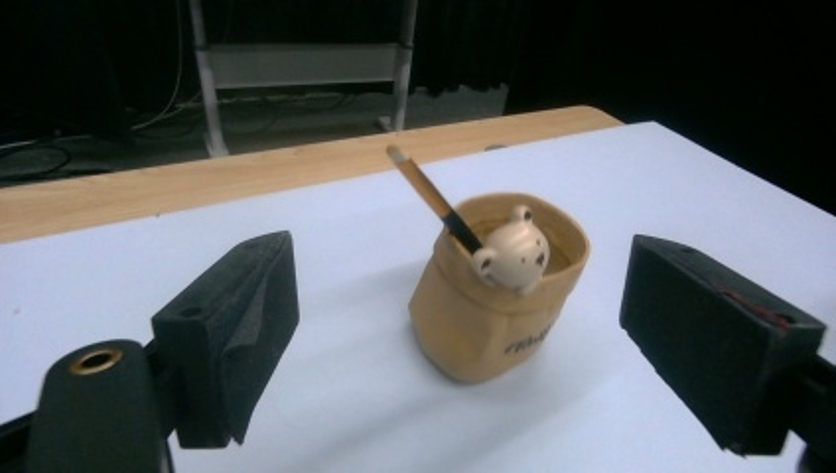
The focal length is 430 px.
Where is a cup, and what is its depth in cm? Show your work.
Location: (484, 324)
Endpoints: (434, 255), (554, 319)
Size in pixels = sqrt((554 - 434)**2 + (319 - 255)**2) = 136 px
Actual size ~ 6.9 cm
Depth = focal length * actual size / size in pixels = 430 * 6.9 / 136 = 21.8 cm
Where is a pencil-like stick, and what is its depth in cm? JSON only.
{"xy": [424, 188], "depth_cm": 17.7}
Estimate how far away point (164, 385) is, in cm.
6.1
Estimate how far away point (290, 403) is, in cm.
21.1
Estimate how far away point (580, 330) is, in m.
0.276
